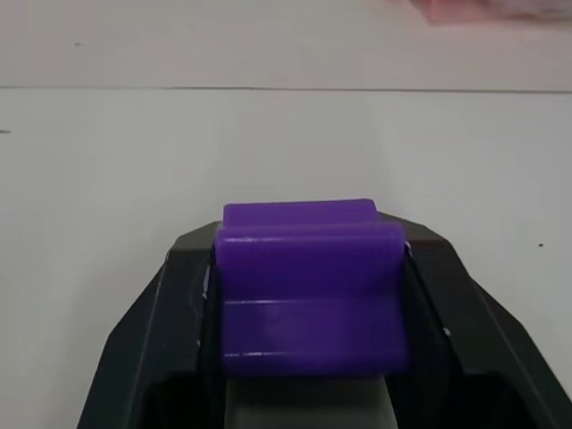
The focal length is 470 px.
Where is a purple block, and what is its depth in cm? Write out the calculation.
Pixel: (306, 286)
Edge pixels: (310, 203), (312, 375)
Size in the image = sqrt((312 - 310)**2 + (375 - 203)**2) = 172 px
Actual size ~ 3.0 cm
Distance = focal length * actual size / size in the image = 470 * 3.0 / 172 = 8.2 cm
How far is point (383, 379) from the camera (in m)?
0.09
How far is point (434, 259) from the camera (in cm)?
6.9
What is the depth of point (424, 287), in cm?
6.5
